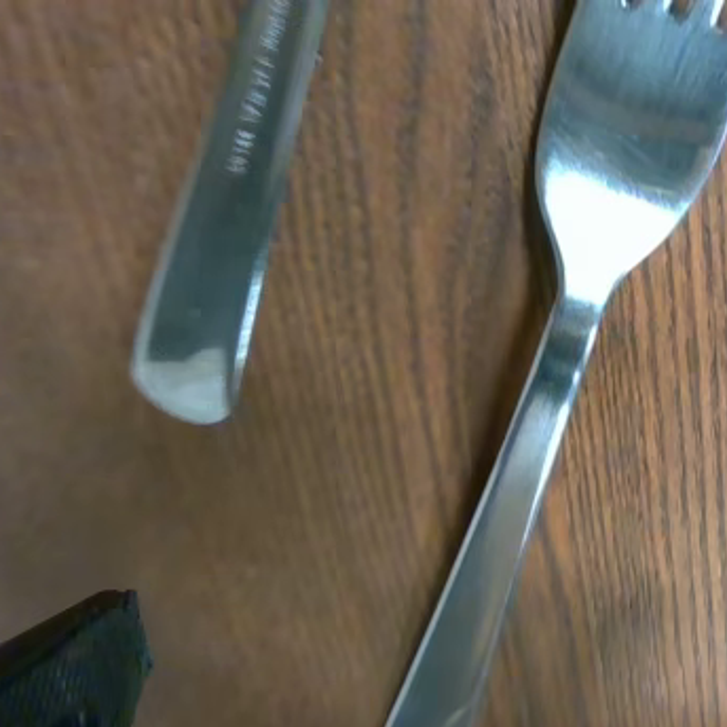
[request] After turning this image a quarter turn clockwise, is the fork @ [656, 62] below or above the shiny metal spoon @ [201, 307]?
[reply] below
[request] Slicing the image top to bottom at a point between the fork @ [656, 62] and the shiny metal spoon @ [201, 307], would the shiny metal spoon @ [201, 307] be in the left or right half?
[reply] left
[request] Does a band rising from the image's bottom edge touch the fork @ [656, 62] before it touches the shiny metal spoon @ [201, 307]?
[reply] no
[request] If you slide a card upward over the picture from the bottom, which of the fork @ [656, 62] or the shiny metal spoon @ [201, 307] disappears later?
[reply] the fork
